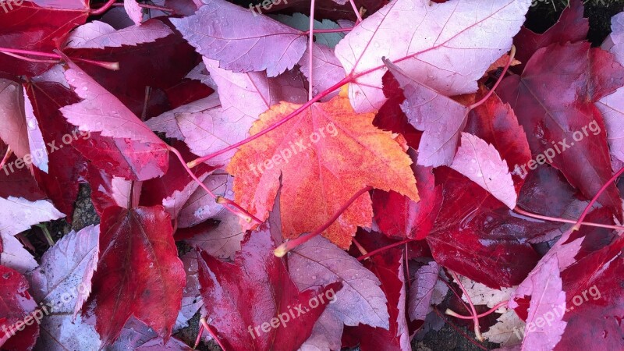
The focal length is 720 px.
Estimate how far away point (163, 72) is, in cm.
31.5
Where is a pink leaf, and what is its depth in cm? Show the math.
Position in the image: (116, 37)
Opposite edges: (67, 39), (172, 31)
Span in the image = √((172 - 67)² + (39 - 31)²) = 105 px
Actual span ≈ 4.4 cm
Distance from the camera = focal length · actual span / span in the image = 720 · 4.4 / 105 = 30.2 cm
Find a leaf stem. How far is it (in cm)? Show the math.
Position in the image: (273, 125)
Opposite edges: (190, 168), (349, 80)
Span in the image = √((349 - 190)² + (168 - 80)²) = 182 px
Actual span ≈ 7.4 cm
Distance from the camera = focal length · actual span / span in the image = 720 · 7.4 / 182 = 29.3 cm
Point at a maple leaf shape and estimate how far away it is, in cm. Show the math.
Position in the image: (320, 168)
Opposite edges: (229, 172), (410, 163)
Span in the image = √((410 - 229)² + (172 - 163)²) = 181 px
Actual span ≈ 7.4 cm
Distance from the camera = focal length · actual span / span in the image = 720 · 7.4 / 181 = 29.4 cm
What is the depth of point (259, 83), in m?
0.30
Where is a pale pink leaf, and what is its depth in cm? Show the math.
Position in the image: (235, 112)
Opposite edges: (185, 142), (292, 72)
Span in the image = √((292 - 185)² + (142 - 72)²) = 128 px
Actual span ≈ 5.3 cm
Distance from the camera = focal length · actual span / span in the image = 720 · 5.3 / 128 = 29.8 cm
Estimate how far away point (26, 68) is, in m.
0.30
